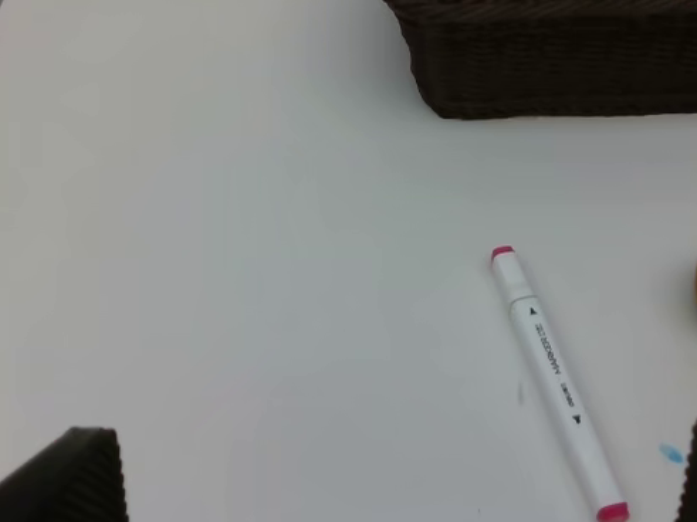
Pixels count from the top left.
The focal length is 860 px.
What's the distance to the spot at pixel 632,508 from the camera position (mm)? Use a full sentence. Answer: Measured from the camera, the spot at pixel 632,508 is 379 mm away.
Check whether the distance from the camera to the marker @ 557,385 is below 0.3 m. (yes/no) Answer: no
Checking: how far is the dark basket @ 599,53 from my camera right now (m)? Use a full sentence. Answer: The camera is separated from the dark basket @ 599,53 by 0.497 m.
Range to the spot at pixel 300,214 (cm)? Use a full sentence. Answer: The camera is separated from the spot at pixel 300,214 by 49.9 cm.
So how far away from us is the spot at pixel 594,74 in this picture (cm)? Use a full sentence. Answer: The distance between the lens and the spot at pixel 594,74 is 51.4 cm.
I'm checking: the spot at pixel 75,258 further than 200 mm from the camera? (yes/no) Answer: yes
